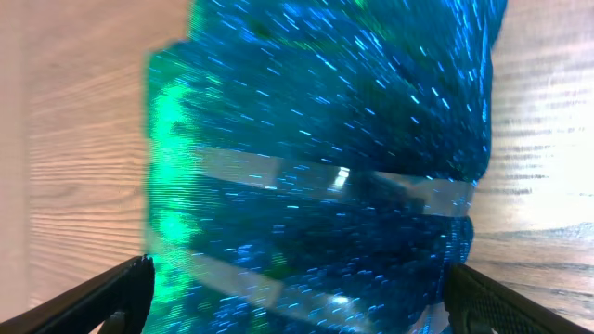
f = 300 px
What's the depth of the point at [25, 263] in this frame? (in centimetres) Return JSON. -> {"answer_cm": 35.6}
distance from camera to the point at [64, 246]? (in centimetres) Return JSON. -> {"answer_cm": 31.1}
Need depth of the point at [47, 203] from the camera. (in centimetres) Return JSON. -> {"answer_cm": 33.3}
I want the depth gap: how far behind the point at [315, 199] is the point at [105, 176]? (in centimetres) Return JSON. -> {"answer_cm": 11.4}
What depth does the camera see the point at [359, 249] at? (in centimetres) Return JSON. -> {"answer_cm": 14.4}
